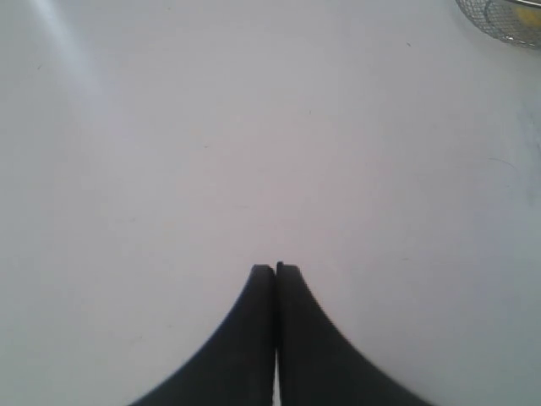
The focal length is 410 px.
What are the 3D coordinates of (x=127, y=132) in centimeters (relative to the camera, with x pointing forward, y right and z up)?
(34.3, -11.7, 4.3)

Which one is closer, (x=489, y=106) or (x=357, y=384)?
(x=357, y=384)

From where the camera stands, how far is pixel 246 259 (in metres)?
0.249

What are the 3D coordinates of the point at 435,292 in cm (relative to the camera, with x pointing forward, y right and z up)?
(22.3, 8.8, -5.7)

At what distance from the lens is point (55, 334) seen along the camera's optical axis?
0.762 feet

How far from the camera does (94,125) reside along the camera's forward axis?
1.163ft

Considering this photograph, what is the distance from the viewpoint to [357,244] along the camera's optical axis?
0.247m

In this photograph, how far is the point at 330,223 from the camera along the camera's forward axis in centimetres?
25.9

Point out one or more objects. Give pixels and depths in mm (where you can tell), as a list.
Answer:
- lemon [526, 11]
- basket [494, 28]: 364 mm

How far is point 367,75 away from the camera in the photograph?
356mm

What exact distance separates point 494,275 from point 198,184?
0.625 feet

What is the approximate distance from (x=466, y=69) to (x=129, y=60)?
0.311 meters

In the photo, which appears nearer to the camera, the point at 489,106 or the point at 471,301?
the point at 471,301

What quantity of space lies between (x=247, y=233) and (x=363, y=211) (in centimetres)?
7.5

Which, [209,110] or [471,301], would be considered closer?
[471,301]

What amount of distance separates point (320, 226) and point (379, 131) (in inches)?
3.79

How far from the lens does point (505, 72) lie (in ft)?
1.108

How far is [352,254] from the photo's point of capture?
0.799 feet
